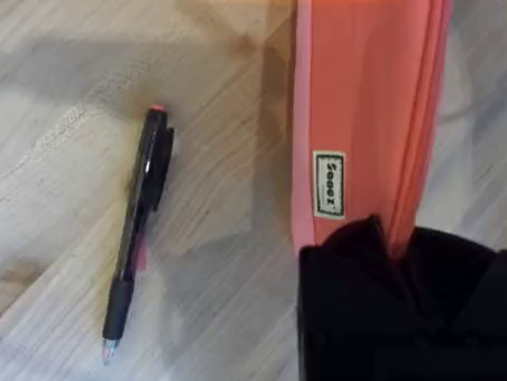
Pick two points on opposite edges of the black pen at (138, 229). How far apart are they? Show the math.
True size ≈ 13.7 cm
Endpoints: (115, 349), (163, 108)
Size in pixels = √((163 − 115)² + (349 − 108)²) = 246 px
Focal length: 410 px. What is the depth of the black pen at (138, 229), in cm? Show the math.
Distance = focal length × true size / size in pixels = 410 × 13.7 / 246 = 22.8 cm
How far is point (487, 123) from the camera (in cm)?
31.0
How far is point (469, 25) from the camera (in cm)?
29.1
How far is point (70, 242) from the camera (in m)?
0.219
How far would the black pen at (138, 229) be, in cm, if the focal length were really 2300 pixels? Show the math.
Distance = focal length × true size / size in pixels = 2300 × 13.7 / 246 = 128.1 cm
